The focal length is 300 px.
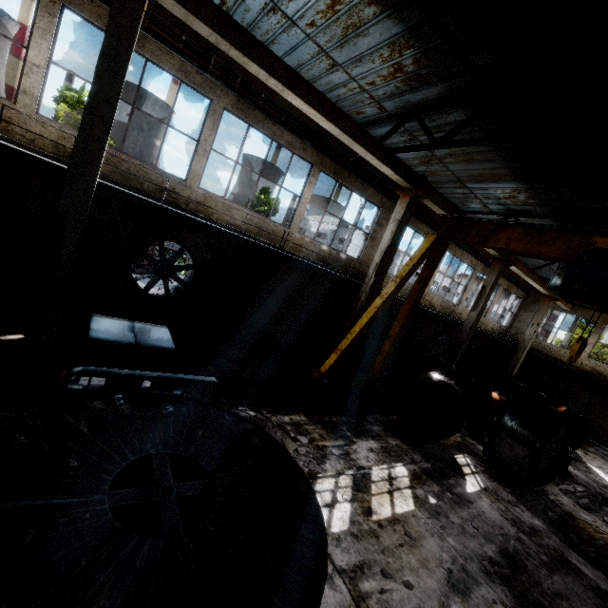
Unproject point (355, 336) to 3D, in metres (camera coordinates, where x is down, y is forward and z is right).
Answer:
(1.12, 10.35, 1.76)

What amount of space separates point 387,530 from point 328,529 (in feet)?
4.31

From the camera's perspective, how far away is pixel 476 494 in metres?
8.21

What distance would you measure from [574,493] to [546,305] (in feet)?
44.4

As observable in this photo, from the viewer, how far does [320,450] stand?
24.2 feet

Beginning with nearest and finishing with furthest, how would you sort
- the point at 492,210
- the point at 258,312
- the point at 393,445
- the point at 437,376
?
the point at 393,445
the point at 437,376
the point at 258,312
the point at 492,210

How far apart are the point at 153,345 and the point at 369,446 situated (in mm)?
6742

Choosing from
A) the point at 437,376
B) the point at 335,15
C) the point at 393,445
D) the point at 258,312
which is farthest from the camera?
the point at 258,312

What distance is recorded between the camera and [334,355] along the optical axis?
417 inches

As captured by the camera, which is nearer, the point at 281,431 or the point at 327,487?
the point at 327,487

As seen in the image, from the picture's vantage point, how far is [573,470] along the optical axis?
13.1 metres

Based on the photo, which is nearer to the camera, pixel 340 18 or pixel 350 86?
pixel 340 18

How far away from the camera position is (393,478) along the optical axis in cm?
746

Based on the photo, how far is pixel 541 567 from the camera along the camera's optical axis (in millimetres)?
6414

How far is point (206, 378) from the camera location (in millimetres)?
2996

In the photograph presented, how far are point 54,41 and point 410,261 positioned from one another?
36.2 ft

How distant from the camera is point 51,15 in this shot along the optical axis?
716cm

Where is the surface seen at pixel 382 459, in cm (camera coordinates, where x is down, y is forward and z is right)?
(413, 809, 208)

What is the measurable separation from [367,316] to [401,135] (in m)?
6.76

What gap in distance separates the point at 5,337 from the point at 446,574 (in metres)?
10.2

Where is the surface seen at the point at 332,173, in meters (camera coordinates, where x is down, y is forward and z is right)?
(-5.27, 12.27, 1.17)

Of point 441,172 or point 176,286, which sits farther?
point 441,172

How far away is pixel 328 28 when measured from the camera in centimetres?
748
